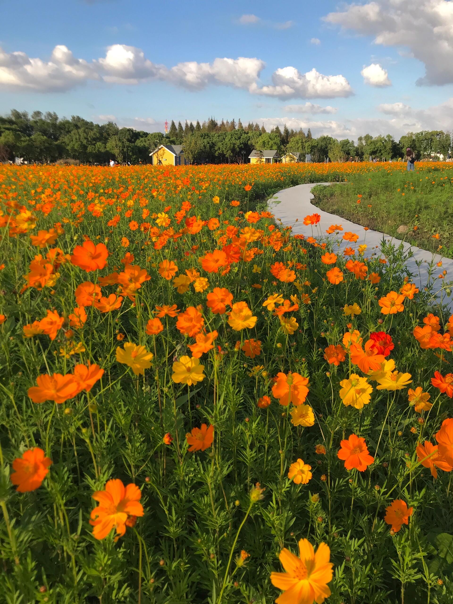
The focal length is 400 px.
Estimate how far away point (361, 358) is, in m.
0.563
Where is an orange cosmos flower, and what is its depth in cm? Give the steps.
Pixel: (115, 508)
Edges: (95, 538), (132, 484)
Size in pixels = sqrt((132 - 95)^2 + (538 - 484)^2) = 65 px
True size ≈ 5.8 cm
Depth = focal length * true size / size in pixels = 400 * 5.8 / 65 = 35.7 cm
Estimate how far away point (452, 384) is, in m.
0.590
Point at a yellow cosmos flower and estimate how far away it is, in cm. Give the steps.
Pixel: (355, 391)
Edges: (351, 374), (360, 408)
Size in pixels = sqrt((360 - 351)^2 + (408 - 374)^2) = 35 px
True size ≈ 5.0 cm
Depth = focal length * true size / size in pixels = 400 * 5.0 / 35 = 57.1 cm
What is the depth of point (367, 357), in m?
0.570
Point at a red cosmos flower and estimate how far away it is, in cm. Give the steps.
Pixel: (90, 256)
Edges: (70, 257), (108, 254)
Size in pixels = sqrt((108 - 70)^2 + (257 - 254)^2) = 38 px
True size ≈ 5.8 cm
Depth = focal length * true size / size in pixels = 400 * 5.8 / 38 = 61.1 cm
